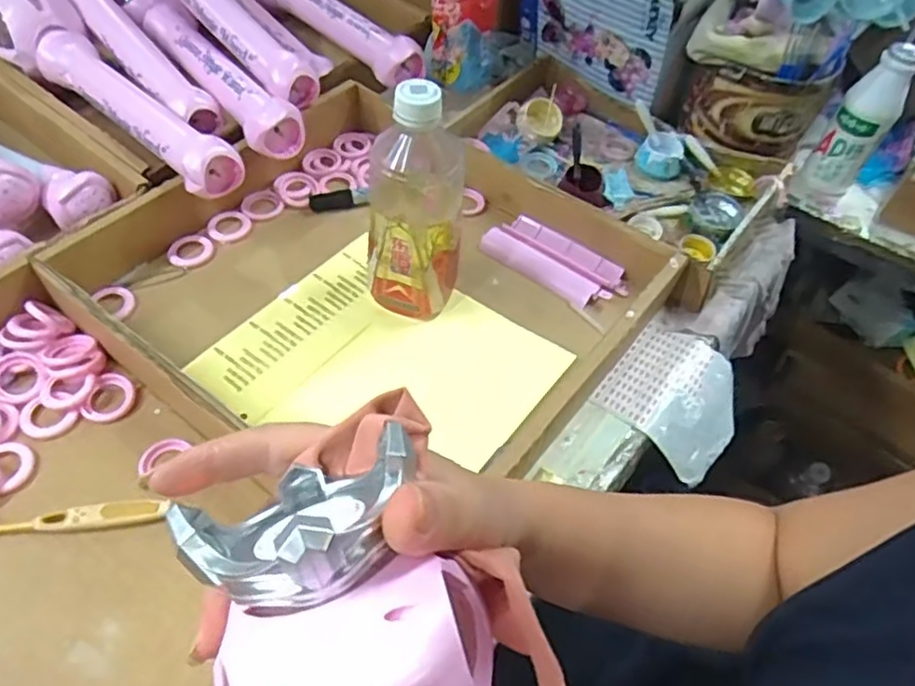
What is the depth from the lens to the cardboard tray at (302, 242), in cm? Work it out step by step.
Edges: (77, 232), (531, 466)
True span parallel to the image plane ~ 41.0 cm
Span in the image = sqrt((531 - 77)**2 + (466 - 232)**2) = 511 px
Focal length ~ 670 px
Depth = focal length * true span / span in the image = 670 * 41.0 / 511 = 53.8 cm
